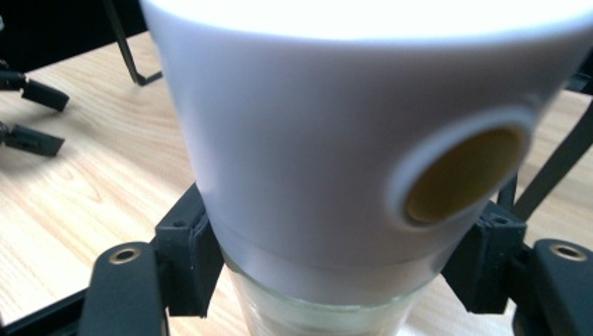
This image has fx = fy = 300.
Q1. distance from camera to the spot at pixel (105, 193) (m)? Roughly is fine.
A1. Somewhere near 0.27 metres.

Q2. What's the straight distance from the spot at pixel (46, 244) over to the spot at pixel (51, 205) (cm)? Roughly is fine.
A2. Close to 4 centimetres.

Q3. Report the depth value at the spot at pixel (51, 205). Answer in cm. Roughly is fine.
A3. Roughly 26 centimetres from the viewpoint.

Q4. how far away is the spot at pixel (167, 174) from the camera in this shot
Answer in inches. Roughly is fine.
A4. The camera is 11 inches from the spot at pixel (167, 174).

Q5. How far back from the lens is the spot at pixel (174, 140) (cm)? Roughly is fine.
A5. Looks like 33 centimetres.

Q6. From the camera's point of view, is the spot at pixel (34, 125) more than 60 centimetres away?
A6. no

